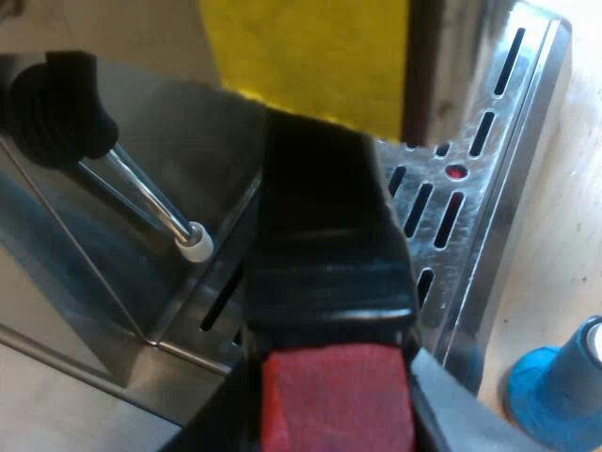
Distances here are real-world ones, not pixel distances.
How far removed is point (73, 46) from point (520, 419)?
0.817 feet

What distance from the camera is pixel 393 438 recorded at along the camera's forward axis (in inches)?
3.06

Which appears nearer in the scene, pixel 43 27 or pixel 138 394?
pixel 43 27

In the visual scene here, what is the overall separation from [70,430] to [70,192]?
0.108m

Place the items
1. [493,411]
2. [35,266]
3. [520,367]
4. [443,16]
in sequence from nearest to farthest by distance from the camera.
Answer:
1. [443,16]
2. [493,411]
3. [35,266]
4. [520,367]

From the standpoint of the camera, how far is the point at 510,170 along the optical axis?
0.291 metres

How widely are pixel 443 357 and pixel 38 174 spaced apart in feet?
0.537

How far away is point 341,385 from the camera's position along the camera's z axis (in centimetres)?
7.9

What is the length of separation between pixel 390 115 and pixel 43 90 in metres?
0.096

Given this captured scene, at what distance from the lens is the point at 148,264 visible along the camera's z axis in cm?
22.8

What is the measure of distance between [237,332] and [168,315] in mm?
32

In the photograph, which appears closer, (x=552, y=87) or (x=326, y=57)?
(x=326, y=57)

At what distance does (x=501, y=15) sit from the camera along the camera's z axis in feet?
0.222

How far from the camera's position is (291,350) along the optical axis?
0.270 feet

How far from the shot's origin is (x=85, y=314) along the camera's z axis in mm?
209

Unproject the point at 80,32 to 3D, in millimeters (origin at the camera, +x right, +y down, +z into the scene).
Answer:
(-32, -30, 82)

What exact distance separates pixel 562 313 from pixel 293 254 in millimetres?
262

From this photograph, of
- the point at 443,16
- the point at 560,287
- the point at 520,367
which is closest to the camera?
the point at 443,16

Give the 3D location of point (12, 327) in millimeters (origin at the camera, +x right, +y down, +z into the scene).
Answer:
(-125, 37, 242)

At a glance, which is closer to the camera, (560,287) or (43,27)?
(43,27)

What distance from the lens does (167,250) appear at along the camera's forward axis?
9.29 inches

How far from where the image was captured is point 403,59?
0.209ft

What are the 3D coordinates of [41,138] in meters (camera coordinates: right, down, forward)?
(-0.064, -0.024, 0.138)
